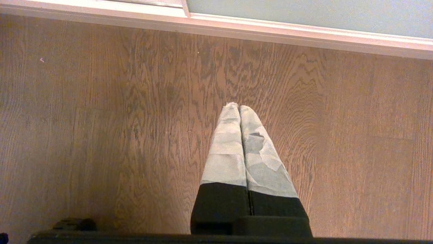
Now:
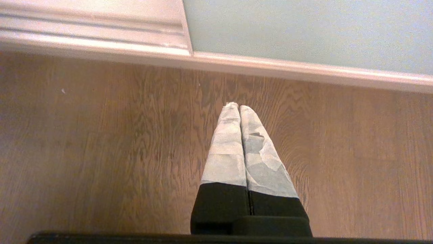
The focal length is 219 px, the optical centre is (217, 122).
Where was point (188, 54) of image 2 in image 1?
[184, 16]
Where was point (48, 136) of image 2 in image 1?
[32, 112]
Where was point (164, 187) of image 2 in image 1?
[162, 166]
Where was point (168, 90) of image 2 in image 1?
[162, 59]
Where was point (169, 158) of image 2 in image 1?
[167, 135]
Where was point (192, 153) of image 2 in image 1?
[191, 130]
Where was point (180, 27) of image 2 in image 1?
out of view
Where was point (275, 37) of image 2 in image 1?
out of view
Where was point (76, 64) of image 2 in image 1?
[54, 27]
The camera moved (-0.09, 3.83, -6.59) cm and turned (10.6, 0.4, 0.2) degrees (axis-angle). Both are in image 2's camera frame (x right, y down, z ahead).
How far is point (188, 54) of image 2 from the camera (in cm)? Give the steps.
In image 1: (184, 16)
Lens distortion: small
Without the rotation = (184, 16) rotated by (-10.6, -0.4, -0.2) degrees = (184, 62)
Shift in y = 62 - 54 = 8 px, too small to triangulate
Estimated depth: about 59.4 cm
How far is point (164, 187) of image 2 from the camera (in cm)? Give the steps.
In image 1: (162, 166)
Lens distortion: small
Without the rotation = (162, 166) rotated by (-10.6, -0.4, -0.2) degrees = (157, 211)
Shift in y = 211 - 187 = 24 px
Pixels from centre = 211 - 122 = 89 px
Depth = (focal length * move down - pixels from centre * move ahead) / shift = (219 * 3.83 - 89 * (-6.59)) / 24 = (838.77 - (-586.51)) / 24 = 1425.28 / 24 = 59.4 cm
